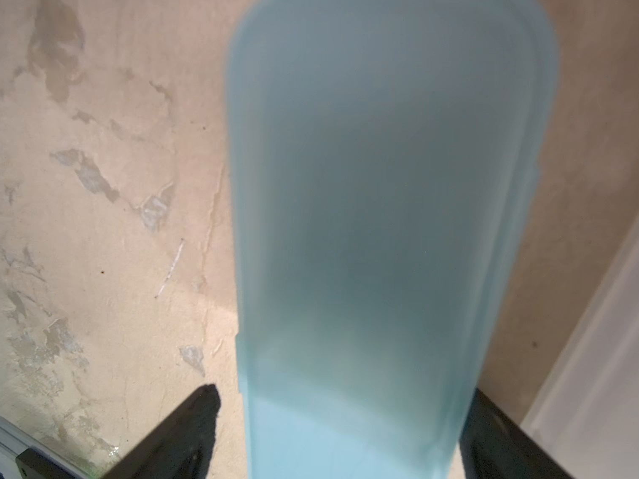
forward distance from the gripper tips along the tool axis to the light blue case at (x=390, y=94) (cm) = 2.2
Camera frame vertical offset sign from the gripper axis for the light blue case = up
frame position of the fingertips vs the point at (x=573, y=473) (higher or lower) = higher
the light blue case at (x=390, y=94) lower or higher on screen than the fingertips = higher
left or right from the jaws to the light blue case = right
